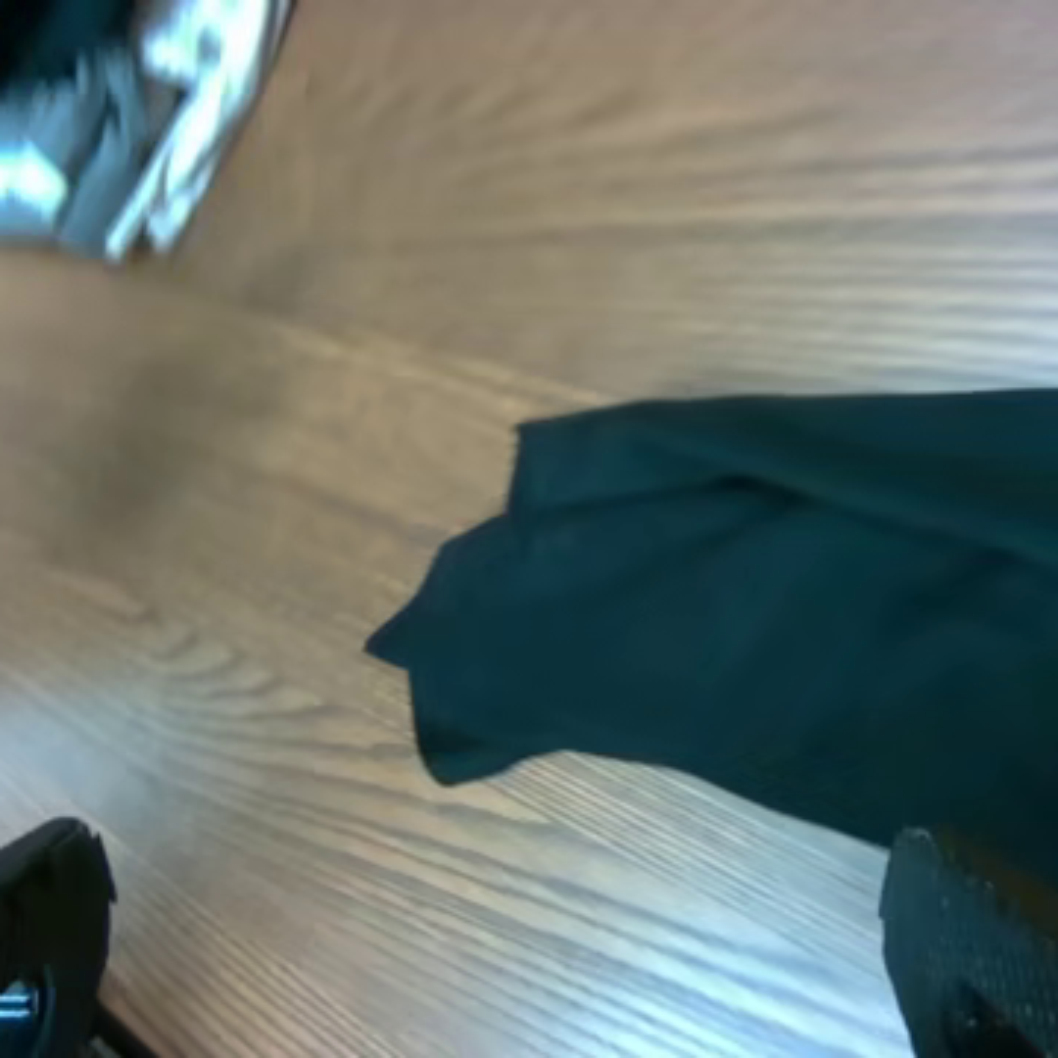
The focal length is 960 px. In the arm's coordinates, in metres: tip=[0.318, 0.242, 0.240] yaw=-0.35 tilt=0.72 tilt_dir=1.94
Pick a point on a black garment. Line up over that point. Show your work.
Black garment: pixel (1035, 621)
Spot straight below the gripper: (874, 699)
Offset right in the image ≈ 0.046 m
Offset up in the image ≈ 0.025 m
Image right, in the arm's axes = (cos(yaw), sin(yaw)) = (cos(-0.35), sin(-0.35)) = (0.939, -0.343)
Image up, in the arm's axes = (-sin(yaw), cos(yaw)) = (0.343, 0.939)
Move = offset right * image right + offset up * image up = 0.046 * (0.939, -0.343) + 0.025 * (0.343, 0.939) = (0.052, 0.008) m
Goal = tip + move = (0.318, 0.242) + (0.052, 0.008) = (0.370, 0.250) m
Distance to move = sqrt(0.052^2 + 0.008^2) = 0.053 m
Already lined up (within 0.02 m)? 0.053 >= 0.02, so no
